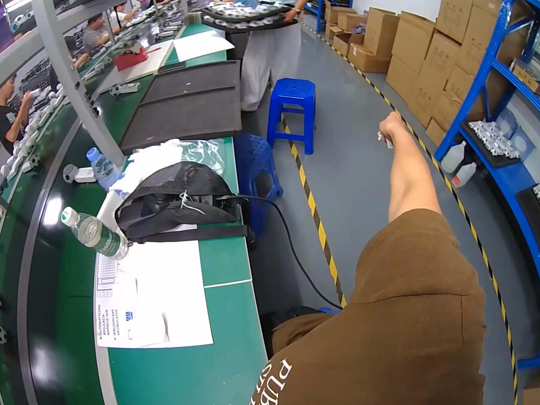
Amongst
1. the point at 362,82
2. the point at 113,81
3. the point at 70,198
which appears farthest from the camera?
the point at 362,82

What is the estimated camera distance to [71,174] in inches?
22.55

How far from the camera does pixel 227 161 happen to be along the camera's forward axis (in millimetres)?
601

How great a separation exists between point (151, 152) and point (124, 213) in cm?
22.4

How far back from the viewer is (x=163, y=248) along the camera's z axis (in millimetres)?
473

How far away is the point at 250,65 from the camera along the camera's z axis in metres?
1.64

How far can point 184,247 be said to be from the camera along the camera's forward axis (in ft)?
1.55

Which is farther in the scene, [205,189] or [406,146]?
[205,189]

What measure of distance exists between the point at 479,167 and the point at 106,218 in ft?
8.00

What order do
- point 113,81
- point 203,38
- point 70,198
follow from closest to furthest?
point 70,198 → point 113,81 → point 203,38

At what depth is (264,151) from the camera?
3.599ft

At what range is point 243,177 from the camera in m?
1.03

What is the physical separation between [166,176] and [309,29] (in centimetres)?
490.0

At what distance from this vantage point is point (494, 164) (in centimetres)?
105.3

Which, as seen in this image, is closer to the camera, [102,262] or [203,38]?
[102,262]

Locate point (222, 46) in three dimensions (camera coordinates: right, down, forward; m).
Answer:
(-0.282, -0.888, 1.107)

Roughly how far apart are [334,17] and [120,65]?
3.59 m

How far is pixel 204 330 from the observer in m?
0.38

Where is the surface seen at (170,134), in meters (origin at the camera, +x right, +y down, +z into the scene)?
(-0.309, -0.208, 0.656)

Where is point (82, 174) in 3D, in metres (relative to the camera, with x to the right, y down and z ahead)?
(-0.610, -0.088, 0.578)

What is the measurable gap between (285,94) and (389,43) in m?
1.91

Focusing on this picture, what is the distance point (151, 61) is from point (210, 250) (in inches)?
50.49
